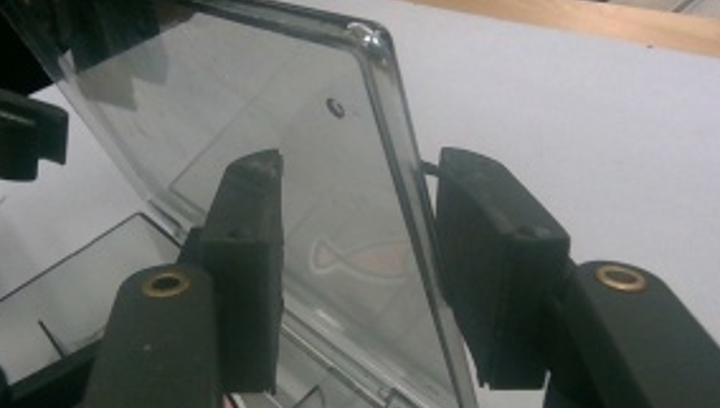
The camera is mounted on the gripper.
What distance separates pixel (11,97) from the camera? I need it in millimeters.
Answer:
223 millimetres
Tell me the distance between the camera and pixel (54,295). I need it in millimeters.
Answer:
225 millimetres
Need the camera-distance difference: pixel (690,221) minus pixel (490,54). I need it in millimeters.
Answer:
-147 millimetres
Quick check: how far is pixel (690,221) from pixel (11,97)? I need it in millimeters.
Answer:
303 millimetres
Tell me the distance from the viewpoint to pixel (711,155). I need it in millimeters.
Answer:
290 millimetres
